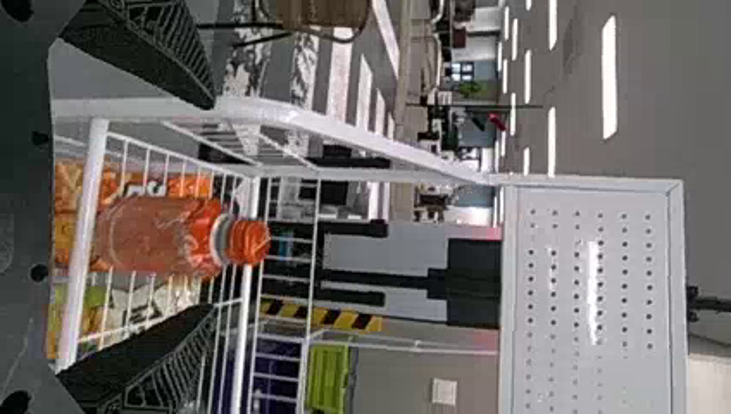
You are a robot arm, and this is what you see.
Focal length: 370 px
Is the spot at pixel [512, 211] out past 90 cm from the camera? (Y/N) N.
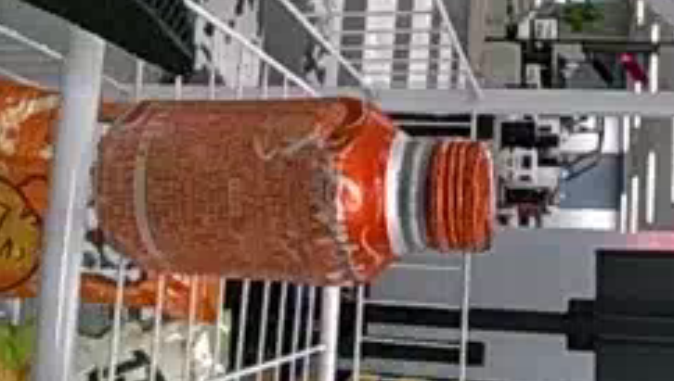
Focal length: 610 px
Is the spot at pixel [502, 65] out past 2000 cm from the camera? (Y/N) N.
